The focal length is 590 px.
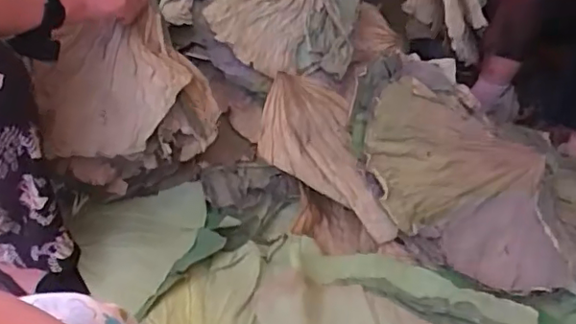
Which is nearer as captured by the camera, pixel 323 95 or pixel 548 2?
pixel 323 95

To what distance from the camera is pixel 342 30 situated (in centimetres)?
109.0

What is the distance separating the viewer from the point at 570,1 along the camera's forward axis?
44.77 inches

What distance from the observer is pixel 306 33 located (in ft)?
3.424

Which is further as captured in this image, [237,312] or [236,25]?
[236,25]

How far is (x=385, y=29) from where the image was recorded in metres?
1.226

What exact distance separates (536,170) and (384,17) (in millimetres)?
478

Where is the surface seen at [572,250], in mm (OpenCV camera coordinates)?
(436, 136, 912)

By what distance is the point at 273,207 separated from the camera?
100.4 centimetres

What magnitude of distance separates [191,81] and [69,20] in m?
0.201

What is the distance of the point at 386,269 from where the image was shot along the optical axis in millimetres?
873

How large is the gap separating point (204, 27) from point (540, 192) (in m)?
0.638

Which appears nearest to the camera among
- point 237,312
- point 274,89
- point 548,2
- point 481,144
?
point 237,312

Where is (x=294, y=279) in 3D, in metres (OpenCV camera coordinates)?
(0.008, 0.160, 0.808)

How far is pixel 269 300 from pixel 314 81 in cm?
38.7

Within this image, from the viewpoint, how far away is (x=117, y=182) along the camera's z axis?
92.4 centimetres

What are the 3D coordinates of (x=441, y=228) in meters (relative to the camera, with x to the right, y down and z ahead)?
(0.223, 0.097, 0.863)

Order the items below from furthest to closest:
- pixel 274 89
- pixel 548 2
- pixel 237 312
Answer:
pixel 548 2 → pixel 274 89 → pixel 237 312

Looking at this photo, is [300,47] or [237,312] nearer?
[237,312]

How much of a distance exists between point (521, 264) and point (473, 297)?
88mm

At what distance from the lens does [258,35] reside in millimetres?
1039

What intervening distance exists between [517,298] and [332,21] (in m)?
0.566

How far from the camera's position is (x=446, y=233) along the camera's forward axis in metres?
0.868
